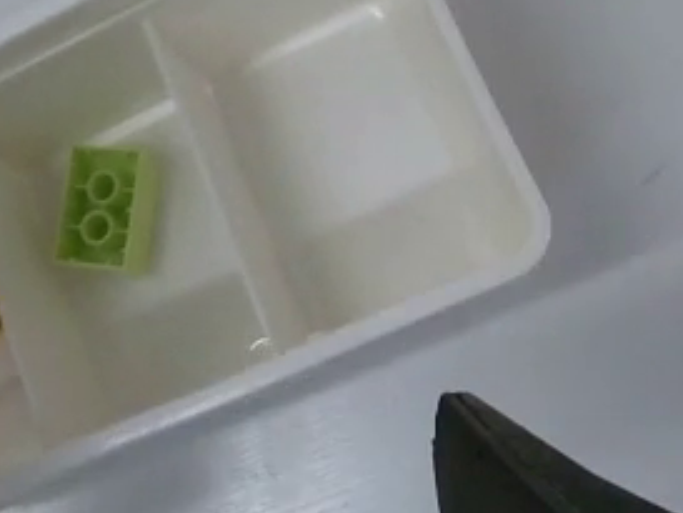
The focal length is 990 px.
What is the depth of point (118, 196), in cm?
37.8
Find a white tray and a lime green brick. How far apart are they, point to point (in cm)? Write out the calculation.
White tray: at (346, 188), depth: about 37.5 cm
Lime green brick: at (108, 208), depth: about 38.0 cm
Difference across the image: about 9.1 cm
Depth difference = 38.0 - 37.5 = 0.5 cm
Total distance = sqrt(difference across the image^2 + depth difference^2) = sqrt(9.1^2 + 0.5^2) = 9.1 cm
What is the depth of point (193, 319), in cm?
38.6
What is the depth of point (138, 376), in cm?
39.0
